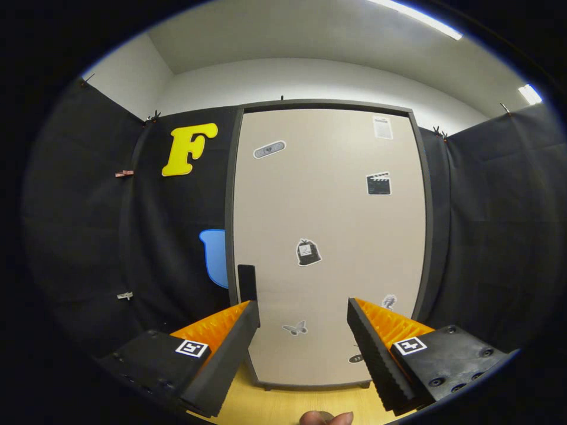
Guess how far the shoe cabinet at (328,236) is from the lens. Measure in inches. About 12.3 in.
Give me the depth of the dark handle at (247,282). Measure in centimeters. About 32.4 cm.
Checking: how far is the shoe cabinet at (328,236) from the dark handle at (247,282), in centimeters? About 17.3 cm.
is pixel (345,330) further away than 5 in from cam Yes.
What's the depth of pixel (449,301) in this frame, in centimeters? About 71.2 cm.
